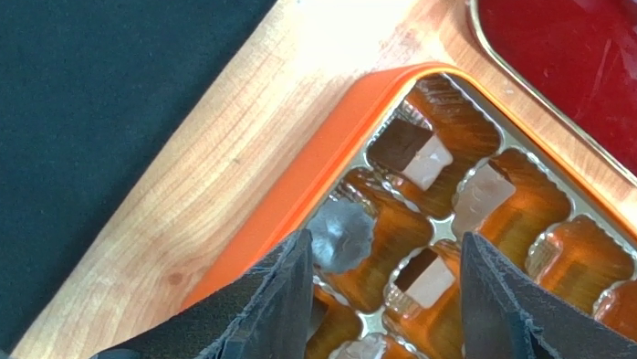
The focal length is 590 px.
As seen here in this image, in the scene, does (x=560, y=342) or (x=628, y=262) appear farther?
(x=628, y=262)

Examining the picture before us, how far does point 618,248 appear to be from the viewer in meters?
0.24

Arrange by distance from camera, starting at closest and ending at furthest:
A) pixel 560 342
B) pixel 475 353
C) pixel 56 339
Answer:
pixel 560 342, pixel 475 353, pixel 56 339

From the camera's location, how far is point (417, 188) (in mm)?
223

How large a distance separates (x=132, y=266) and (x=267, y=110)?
81mm

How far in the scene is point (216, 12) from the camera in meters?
0.23

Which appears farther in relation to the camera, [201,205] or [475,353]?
[201,205]

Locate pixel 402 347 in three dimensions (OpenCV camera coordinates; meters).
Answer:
(0.033, 0.065, 0.228)

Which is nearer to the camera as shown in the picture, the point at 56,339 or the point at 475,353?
the point at 475,353

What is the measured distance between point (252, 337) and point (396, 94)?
132mm

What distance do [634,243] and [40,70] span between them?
237mm

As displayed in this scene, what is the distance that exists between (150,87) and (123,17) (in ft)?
0.09

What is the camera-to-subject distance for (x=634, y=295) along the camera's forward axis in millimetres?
253

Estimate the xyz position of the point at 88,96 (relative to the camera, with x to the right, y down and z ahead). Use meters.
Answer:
(-0.082, -0.030, 0.224)

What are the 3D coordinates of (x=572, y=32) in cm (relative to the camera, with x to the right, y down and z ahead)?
(12.2, -7.1, 27.1)

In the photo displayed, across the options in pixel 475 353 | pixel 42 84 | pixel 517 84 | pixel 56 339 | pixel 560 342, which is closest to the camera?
pixel 560 342

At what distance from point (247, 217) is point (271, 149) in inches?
1.18

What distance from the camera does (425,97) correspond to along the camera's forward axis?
0.704ft

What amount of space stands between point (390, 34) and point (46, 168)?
144mm

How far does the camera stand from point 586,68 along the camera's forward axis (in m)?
0.27

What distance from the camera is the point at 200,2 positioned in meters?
0.23

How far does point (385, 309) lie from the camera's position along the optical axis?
0.712 feet

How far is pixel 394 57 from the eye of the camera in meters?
0.26
